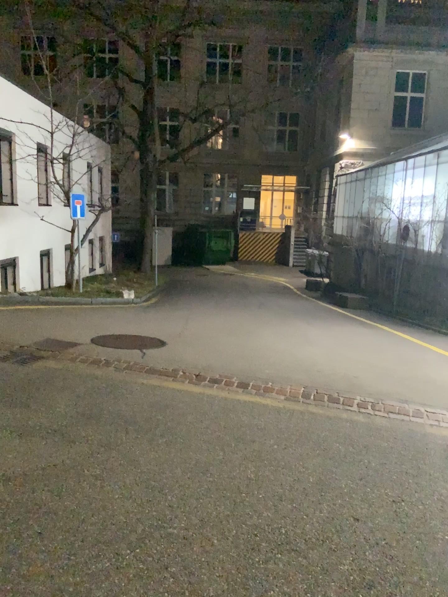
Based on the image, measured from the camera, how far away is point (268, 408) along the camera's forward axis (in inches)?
177

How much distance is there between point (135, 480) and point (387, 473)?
1710mm

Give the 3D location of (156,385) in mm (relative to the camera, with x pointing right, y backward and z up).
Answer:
(-655, -4871, -911)

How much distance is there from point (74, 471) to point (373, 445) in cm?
221

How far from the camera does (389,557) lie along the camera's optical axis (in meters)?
2.56

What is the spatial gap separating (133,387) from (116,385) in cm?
16

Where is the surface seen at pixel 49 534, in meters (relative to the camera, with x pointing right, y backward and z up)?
(-0.89, -2.54, -1.24)

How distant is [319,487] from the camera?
10.4 ft

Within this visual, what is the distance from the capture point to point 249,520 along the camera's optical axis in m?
2.78

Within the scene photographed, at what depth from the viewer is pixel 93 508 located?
2.78 m

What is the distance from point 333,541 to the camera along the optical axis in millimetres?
2654

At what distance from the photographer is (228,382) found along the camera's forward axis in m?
4.99

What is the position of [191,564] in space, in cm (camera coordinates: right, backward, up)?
(-15, -240, -131)

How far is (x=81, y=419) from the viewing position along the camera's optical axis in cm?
392

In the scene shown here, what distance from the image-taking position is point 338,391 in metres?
4.89

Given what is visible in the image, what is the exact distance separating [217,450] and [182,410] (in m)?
0.78
